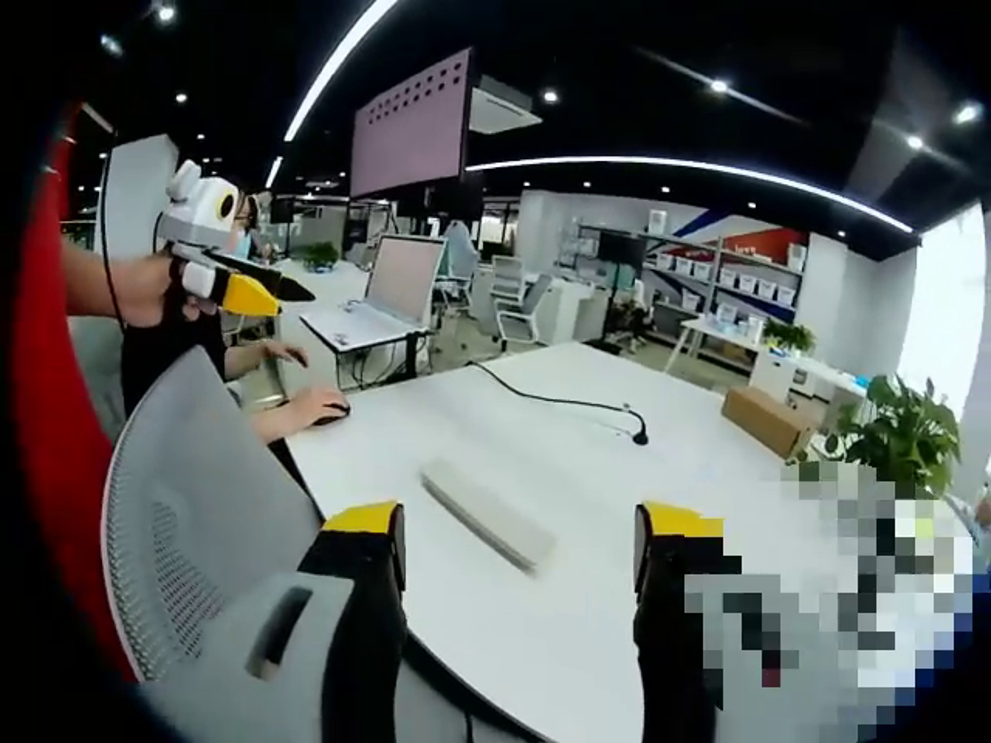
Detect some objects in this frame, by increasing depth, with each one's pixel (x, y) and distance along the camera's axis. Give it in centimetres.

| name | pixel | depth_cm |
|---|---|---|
| white office desk | [312, 443] | 50.5 |
| cardboard box | [782, 429] | 65.4 |
| computer monitor | [401, 279] | 89.8 |
| green potted plant | [321, 256] | 263.0 |
| gray mesh chair | [516, 321] | 290.0 |
| computer monitor | [615, 248] | 419.2 |
| white storage bin | [725, 311] | 436.6 |

